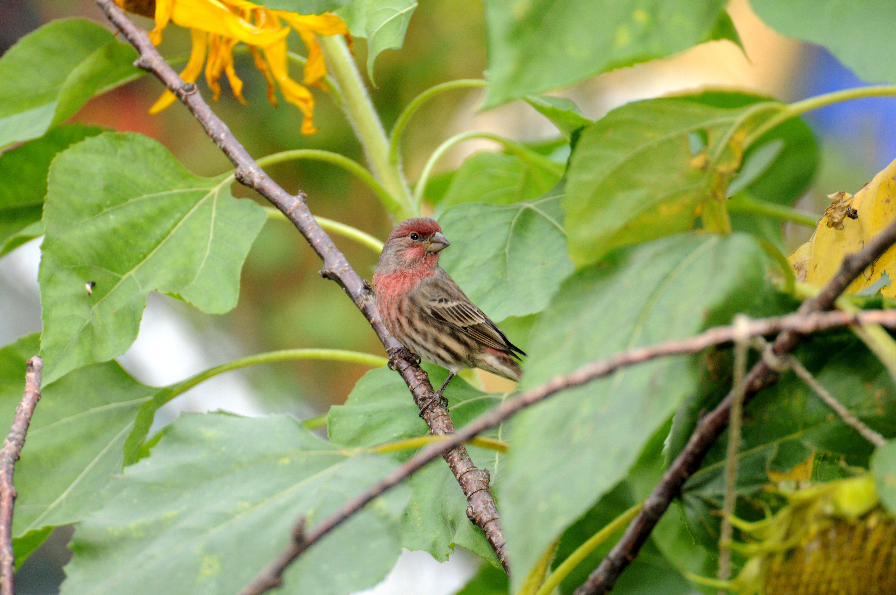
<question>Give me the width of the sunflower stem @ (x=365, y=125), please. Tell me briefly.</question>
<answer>0.019 m or so.</answer>
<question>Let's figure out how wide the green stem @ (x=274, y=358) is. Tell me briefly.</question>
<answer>Just about 0.006 m.</answer>
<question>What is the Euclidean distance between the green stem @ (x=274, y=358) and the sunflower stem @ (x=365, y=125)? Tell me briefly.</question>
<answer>roughly 0.187 m</answer>
